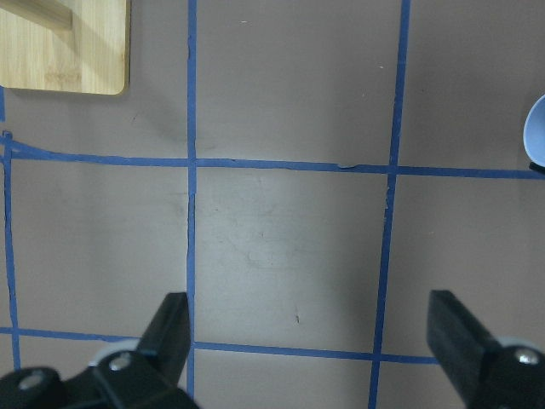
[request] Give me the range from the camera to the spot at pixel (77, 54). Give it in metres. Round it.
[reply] 0.46 metres
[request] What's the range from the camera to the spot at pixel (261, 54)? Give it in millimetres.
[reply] 460 millimetres
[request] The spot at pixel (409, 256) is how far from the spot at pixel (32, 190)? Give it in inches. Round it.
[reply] 19 inches
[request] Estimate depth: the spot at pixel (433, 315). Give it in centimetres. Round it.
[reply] 14 centimetres
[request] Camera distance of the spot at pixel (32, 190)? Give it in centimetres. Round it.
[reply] 50 centimetres
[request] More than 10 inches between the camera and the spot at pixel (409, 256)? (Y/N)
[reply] Y
